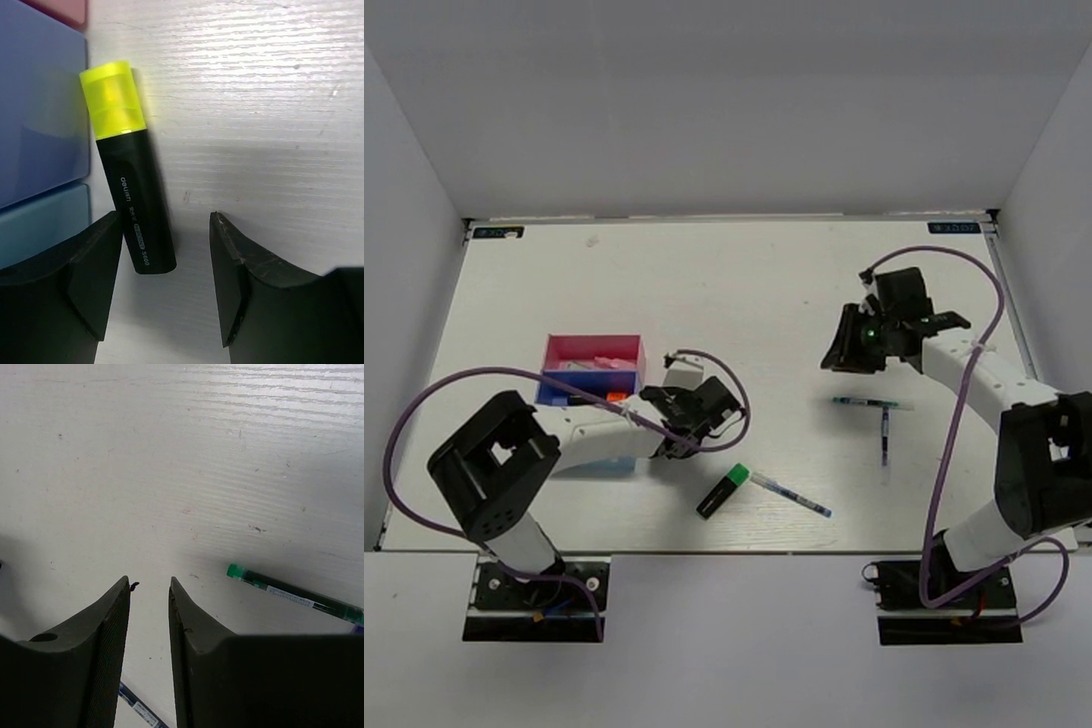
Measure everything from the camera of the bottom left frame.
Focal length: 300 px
Input: Can you estimate how far the green-tipped pen at pixel <305, 603> is from pixel <117, 609> in metres? Number only.
Output: 0.138
Input: How far does the camera sit from the green-tipped pen at pixel <305, 603> in metres? Number only.
Output: 0.197
Input: How far away does pixel <279, 434> sit from the point where this was shot in metres? Number only.
Output: 0.180
Input: Quick one: pixel <273, 415> nearer the lens than pixel <58, 532>? Reply YES or NO.
Output: YES
Input: depth of pixel <155, 531> relative to pixel <361, 504>, how much more
[metres] Number only.
Output: 0.062
